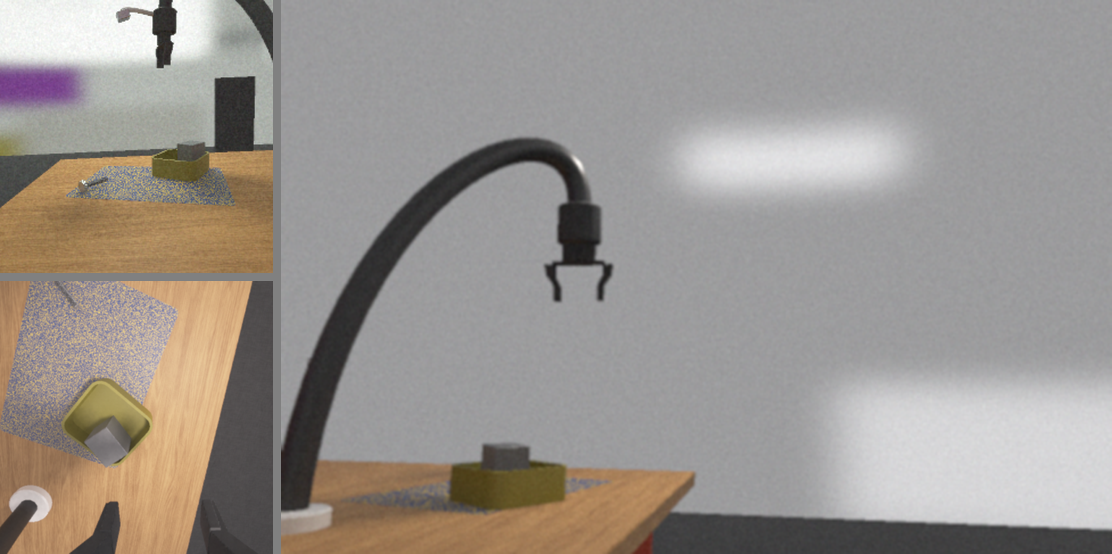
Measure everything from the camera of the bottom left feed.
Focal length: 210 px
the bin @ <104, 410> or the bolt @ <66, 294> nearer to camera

The bolt

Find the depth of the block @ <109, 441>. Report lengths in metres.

Roughly 0.391 metres

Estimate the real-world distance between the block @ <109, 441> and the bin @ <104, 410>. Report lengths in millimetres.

Roughly 93 millimetres

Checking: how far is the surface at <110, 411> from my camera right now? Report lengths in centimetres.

Roughly 45.8 centimetres

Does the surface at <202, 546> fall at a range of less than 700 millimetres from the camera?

No

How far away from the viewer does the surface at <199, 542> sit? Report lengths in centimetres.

Roughly 158.1 centimetres

